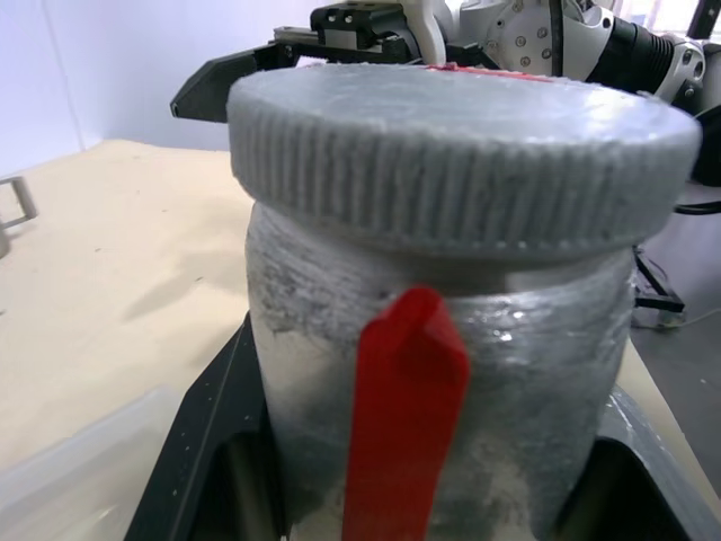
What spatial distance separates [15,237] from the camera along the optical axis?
1.494ft

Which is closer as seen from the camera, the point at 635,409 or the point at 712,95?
the point at 635,409

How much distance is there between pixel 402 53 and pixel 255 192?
178 millimetres

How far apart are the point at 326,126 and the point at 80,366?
12.90 inches

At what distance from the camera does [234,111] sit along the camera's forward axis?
2.39 inches

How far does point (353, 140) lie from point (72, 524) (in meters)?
0.25

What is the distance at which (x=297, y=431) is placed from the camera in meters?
0.06

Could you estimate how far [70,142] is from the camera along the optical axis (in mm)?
687

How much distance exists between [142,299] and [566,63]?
35.6 centimetres

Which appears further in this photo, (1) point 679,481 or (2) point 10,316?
(2) point 10,316

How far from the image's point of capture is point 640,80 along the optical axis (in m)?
0.26

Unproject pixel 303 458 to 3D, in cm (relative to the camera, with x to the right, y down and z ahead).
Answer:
(-0.8, 2.5, 6.0)

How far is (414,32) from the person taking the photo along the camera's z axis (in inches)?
8.38

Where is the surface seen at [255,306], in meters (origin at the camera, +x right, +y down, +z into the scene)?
(-0.015, 0.005, 0.061)

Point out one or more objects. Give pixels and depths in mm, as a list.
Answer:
- lid [461, 152]: 49 mm

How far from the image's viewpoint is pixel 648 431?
0.208 feet

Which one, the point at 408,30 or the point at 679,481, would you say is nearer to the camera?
the point at 679,481

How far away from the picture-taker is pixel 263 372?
0.204 feet
